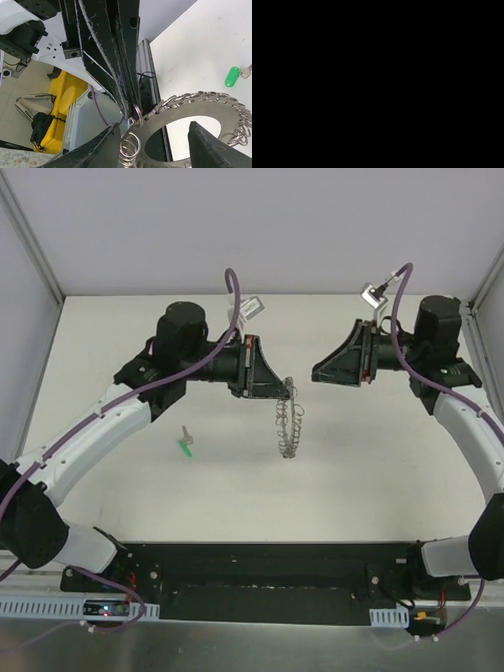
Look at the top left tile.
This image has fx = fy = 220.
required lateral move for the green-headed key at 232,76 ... Right.
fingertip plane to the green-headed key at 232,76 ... 0.272 m.
